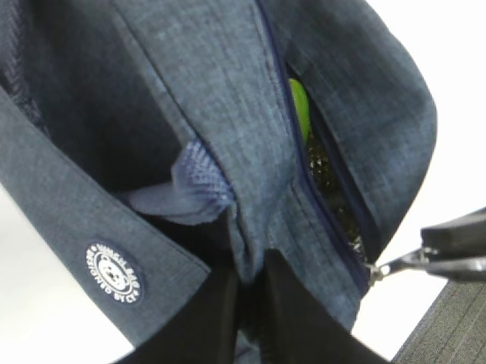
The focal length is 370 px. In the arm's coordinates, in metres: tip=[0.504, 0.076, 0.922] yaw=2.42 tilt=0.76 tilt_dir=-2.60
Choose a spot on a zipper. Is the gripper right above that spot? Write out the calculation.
Zipper: at (304, 178)
Going straight down, the gripper lands at: (181, 288)
Error right in the picture ~ 0.012 m
Error up in the picture ~ 0.026 m
Picture right, in the arm's axes = (cos(yaw), sin(yaw)) = (cos(2.42), sin(2.42)) = (-0.751, 0.661)
Picture up, in the arm's axes = (-sin(yaw), cos(yaw)) = (-0.661, -0.751)
Move = error right * picture right + error up * picture up = 0.012 * (-0.751, 0.661) + 0.026 * (-0.661, -0.751) = (-0.026, -0.012) m
Target = tip + move = (0.504, 0.076) + (-0.026, -0.012) = (0.478, 0.064) m
Distance to move = sqrt((-0.026)**2 + (-0.012)**2) = 0.029 m
Lined up (within 0.02 m)? 0.029 >= 0.02, so no
